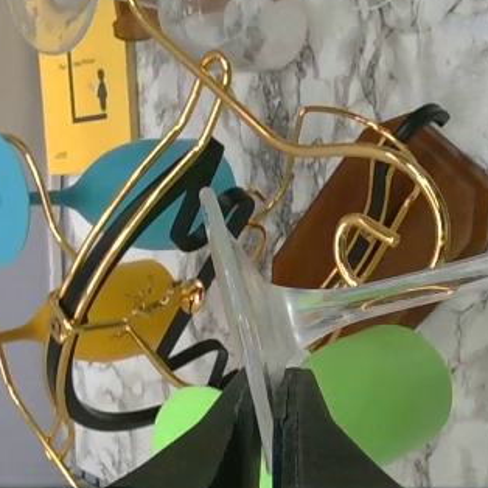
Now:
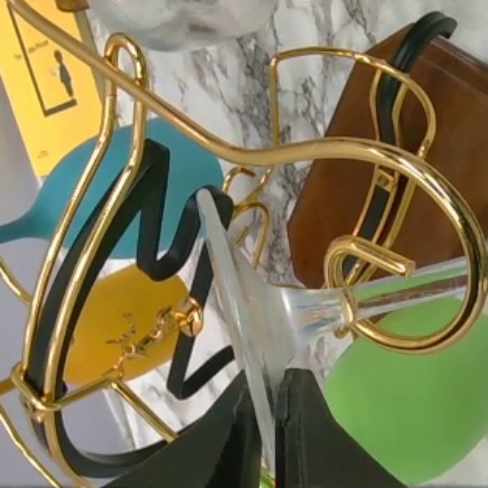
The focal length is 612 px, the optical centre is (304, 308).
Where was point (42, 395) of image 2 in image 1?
[71, 318]
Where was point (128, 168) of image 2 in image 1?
[192, 151]
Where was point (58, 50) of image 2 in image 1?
[102, 69]
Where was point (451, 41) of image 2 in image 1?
[442, 131]
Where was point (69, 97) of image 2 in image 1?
[101, 110]
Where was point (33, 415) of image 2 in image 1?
[56, 335]
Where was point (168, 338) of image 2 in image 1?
[172, 308]
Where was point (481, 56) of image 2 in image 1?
[463, 149]
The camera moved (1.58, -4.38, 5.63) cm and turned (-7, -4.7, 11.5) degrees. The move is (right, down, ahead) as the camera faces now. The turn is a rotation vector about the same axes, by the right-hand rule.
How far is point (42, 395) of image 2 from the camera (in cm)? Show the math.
Match in image 1: (71, 318)
Lens distortion: small
With the camera's turn undone = (71, 318) rotated by (7, 4.7, -11.5) degrees = (125, 284)
Parallax in y = 284 - 395 = -111 px
Pixels from centre = 284 - 308 = -24 px
Depth = (focal length * move down - pixels from centre * move ahead) / parallax = (612 * (-4.38) - (-24) * 5.63) / (-111) = (-2680.56 - (-135.12)) / (-111) = -2545.44 / (-111) = 22.9 cm
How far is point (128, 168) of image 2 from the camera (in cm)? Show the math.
Match in image 1: (192, 151)
Lens distortion: small
With the camera's turn undone = (192, 151) rotated by (7, 4.7, -11.5) degrees = (203, 93)
Parallax in x = 203 - 128 = 75 px
Pixels from centre = 203 - 304 = -101 px
Depth = (focal length * move right - pixels from centre * move ahead) / parallax = (612 * 1.58 - (-101) * 5.63) / 75 = (966.96 - (-568.63)) / 75 = 1535.59 / 75 = 20.5 cm
